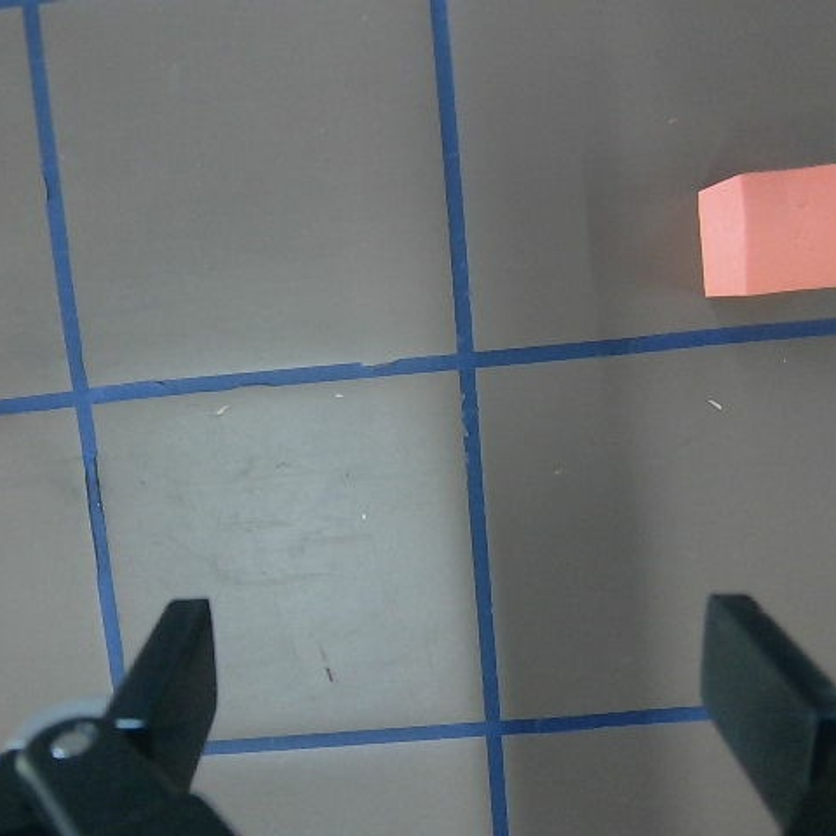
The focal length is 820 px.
Operator: How far is the orange block from the end of the gripper fingers?
Robot: approximately 345 mm
